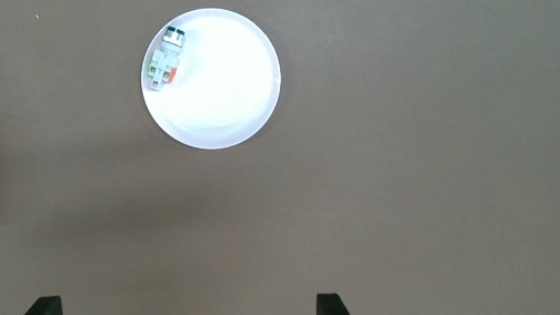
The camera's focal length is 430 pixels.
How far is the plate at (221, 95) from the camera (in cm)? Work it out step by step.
Real span ≈ 18.6 cm
Opposite edges: (211, 9), (211, 149)
Apparent span = 149 − 9 = 140 px
Depth = focal length × real span / apparent span = 430 × 18.6 / 140 = 57.1 cm
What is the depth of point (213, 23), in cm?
57.0
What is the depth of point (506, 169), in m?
0.590
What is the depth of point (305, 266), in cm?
62.4
